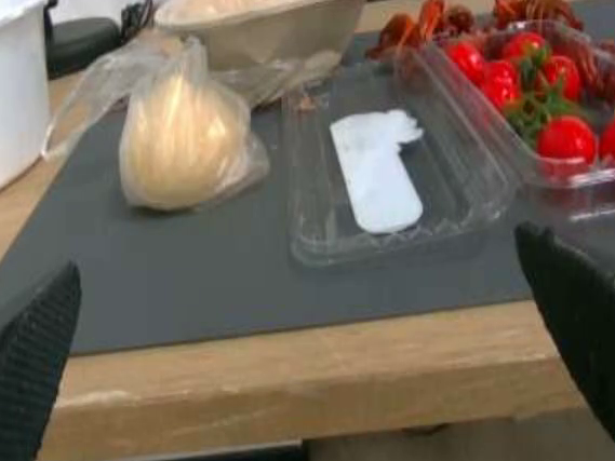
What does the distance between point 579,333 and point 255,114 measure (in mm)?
332

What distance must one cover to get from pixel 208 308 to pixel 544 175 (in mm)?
157

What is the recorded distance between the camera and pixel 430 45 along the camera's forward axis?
0.39 metres

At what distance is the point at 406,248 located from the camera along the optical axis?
0.843 ft

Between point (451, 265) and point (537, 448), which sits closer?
point (451, 265)

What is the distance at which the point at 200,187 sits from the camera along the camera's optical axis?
30.2 centimetres

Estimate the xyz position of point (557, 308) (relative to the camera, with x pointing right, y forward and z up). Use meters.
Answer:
(0.048, 0.109, -0.011)

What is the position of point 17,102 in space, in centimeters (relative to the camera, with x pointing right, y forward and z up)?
(-20.9, 35.6, 6.9)

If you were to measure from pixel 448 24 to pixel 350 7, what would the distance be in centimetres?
9.5

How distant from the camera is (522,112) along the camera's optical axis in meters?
0.32

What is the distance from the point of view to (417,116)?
1.159ft

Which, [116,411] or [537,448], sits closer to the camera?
[116,411]

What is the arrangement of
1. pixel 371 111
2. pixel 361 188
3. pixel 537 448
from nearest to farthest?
1. pixel 361 188
2. pixel 371 111
3. pixel 537 448

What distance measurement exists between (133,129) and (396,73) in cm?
20.6

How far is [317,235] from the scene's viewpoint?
26.5 cm

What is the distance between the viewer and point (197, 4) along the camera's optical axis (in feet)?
1.48

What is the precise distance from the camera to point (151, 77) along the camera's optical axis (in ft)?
1.03

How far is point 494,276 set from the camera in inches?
9.35

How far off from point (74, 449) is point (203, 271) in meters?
0.09

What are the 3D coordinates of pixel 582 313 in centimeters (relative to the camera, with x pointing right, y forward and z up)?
(4.9, 10.1, -1.1)

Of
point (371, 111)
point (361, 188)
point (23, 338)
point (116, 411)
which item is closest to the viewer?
point (23, 338)

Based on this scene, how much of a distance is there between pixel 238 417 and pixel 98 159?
0.776 feet
